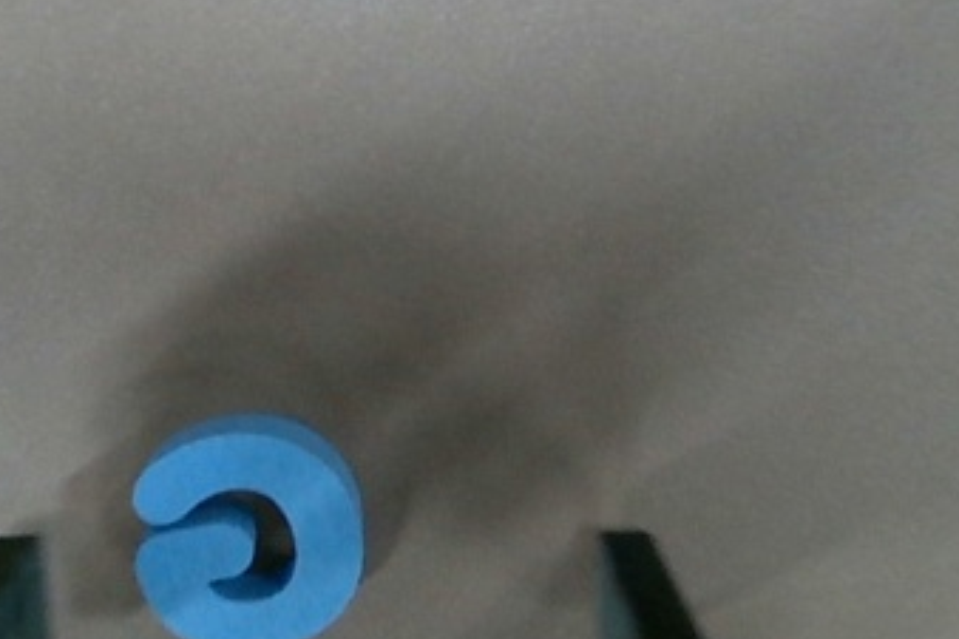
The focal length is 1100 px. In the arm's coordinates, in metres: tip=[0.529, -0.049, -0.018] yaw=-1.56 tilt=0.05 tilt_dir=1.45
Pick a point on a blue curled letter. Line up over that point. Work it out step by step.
Blue curled letter: pixel (222, 606)
Spot straight below the gripper: (323, 563)
Error right in the image ≈ -0.011 m
Error up in the image ≈ 0.003 m
Image right, in the arm's axes = (cos(yaw), sin(yaw)) = (cos(-1.56), sin(-1.56)) = (0.011, -1.000)
Image up, in the arm's axes = (-sin(yaw), cos(yaw)) = (1.000, 0.011)
Move = error right × image right + error up × image up = -0.011 × (0.011, -1.000) + 0.003 × (1.000, 0.011) = (0.003, 0.011) m
Target = tip + move = (0.529, -0.049) + (0.003, 0.011) = (0.532, -0.038) m
Length of the move = √(0.003² + 0.011²) = 0.011 m
Lined up already (within 0.02 m)? 0.011 < 0.02, so yes
